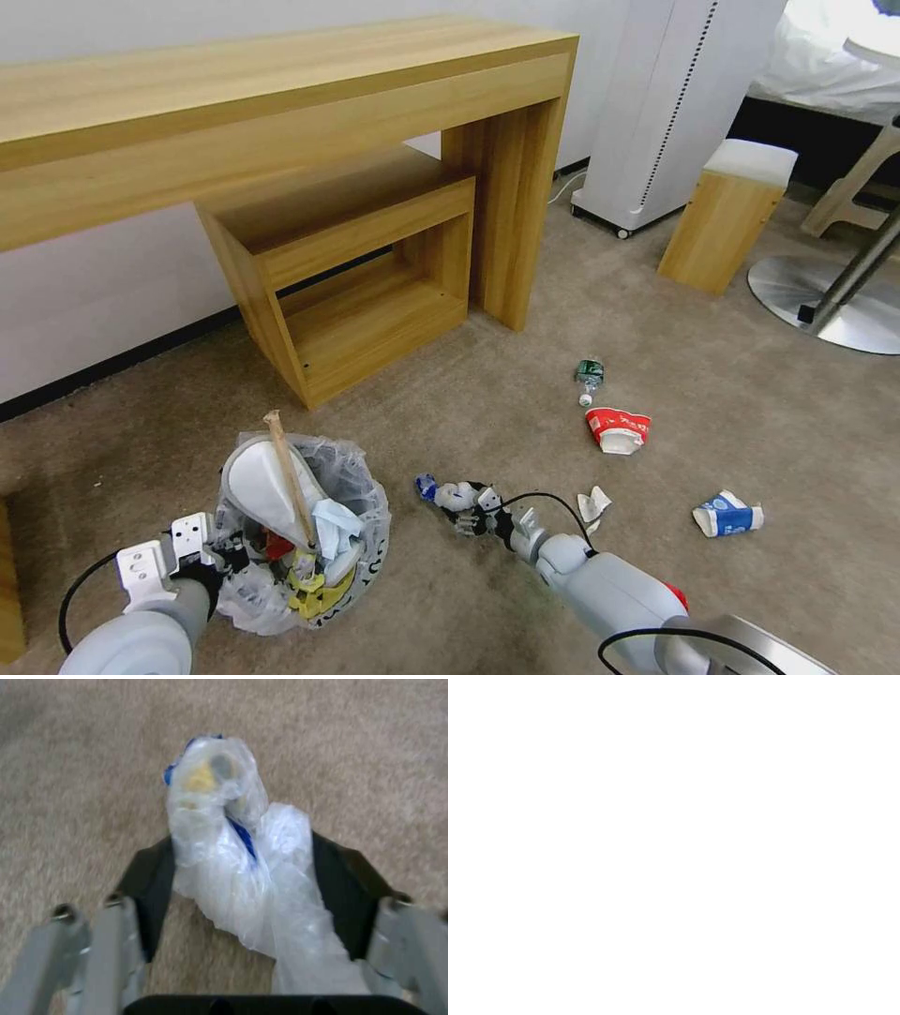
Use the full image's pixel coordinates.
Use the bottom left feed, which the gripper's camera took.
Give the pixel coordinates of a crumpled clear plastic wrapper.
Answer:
[234,865]

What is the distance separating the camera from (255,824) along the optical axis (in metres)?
0.139
